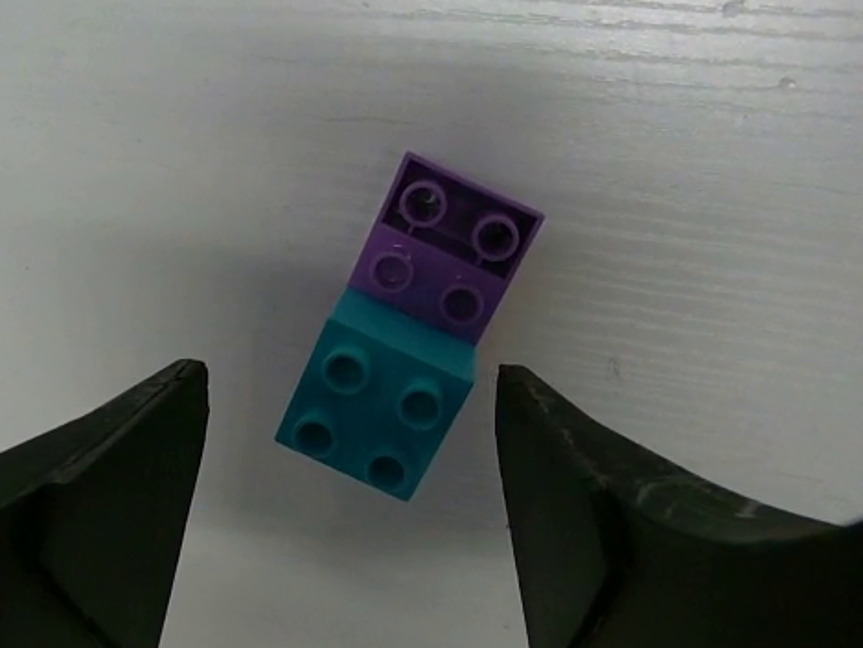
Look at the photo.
Which lateral side of the fingertips, as seen in the photo, is the purple lego at (448,243) on?
(1) left (2) right
-> (2) right
How far should the cyan lego at (385,381) move left/right, up/down and forward/back, in the camera's frame, to reach where the purple lego at (448,243) is?
(1) right by 1.3 centimetres; down by 2.8 centimetres; forward by 1.1 centimetres (2) right by 1.3 centimetres; up by 2.8 centimetres; forward by 1.1 centimetres
-> (2) right by 1.3 centimetres; up by 2.8 centimetres; forward by 1.1 centimetres
